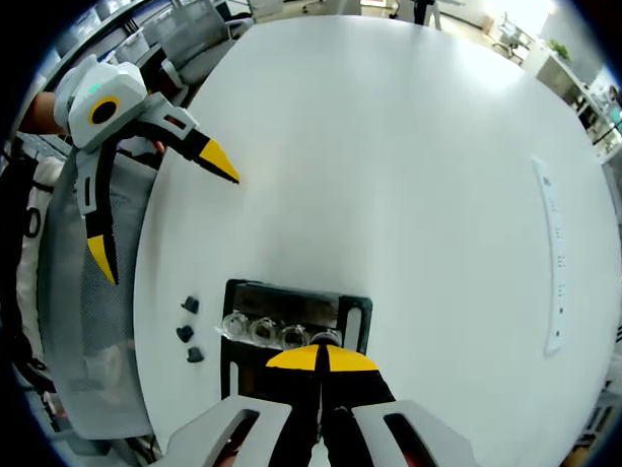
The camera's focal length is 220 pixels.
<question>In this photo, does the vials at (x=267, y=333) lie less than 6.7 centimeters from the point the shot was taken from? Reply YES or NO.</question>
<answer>NO</answer>
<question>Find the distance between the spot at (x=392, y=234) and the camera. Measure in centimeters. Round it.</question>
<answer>19 centimeters</answer>
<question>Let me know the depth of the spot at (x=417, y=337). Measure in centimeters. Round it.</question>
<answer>17 centimeters</answer>
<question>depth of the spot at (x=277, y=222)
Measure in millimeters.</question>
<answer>209 millimeters</answer>
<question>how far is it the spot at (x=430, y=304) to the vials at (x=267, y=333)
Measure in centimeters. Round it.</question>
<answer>15 centimeters</answer>
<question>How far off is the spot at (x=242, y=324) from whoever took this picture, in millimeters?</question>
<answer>141 millimeters</answer>
